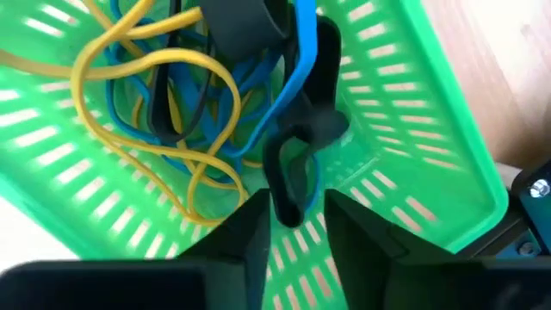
Q1. Would you say the green basket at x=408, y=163 is left or right of the gripper?
A1. right

Q2. How far forward must the end effector still travel before its fingertips draw level with the green basket in cm? Digits only.
A2. 1.6

